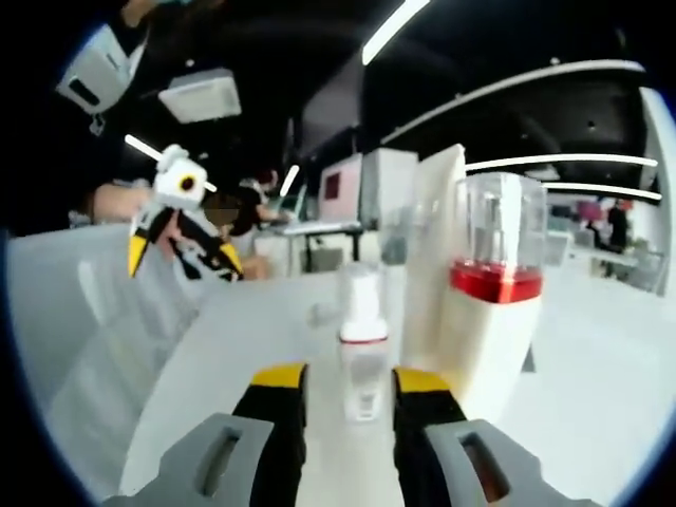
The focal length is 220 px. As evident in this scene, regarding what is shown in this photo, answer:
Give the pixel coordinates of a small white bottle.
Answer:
[362,354]

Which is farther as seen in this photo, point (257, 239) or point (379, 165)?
point (379, 165)

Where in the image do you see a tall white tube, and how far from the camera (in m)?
(435, 254), 0.118 m

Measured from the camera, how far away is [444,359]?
0.323 ft

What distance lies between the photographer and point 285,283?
52.8 centimetres

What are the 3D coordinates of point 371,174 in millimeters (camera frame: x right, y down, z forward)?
(412, -1869, 4377)

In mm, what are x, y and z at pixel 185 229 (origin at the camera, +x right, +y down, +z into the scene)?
(-249, -53, 265)

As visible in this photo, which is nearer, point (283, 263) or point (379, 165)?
point (283, 263)

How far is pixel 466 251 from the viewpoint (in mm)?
95

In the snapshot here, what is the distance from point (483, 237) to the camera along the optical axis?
83 mm

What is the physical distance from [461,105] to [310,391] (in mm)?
3791

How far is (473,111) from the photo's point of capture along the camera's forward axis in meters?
2.517

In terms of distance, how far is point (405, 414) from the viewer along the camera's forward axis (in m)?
0.072

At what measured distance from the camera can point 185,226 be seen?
264mm

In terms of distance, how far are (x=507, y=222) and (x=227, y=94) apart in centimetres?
293.6

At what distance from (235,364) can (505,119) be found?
424.8 cm

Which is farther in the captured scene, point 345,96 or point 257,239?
point 257,239

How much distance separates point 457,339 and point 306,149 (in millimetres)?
1047

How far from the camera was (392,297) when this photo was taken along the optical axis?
42.5 cm
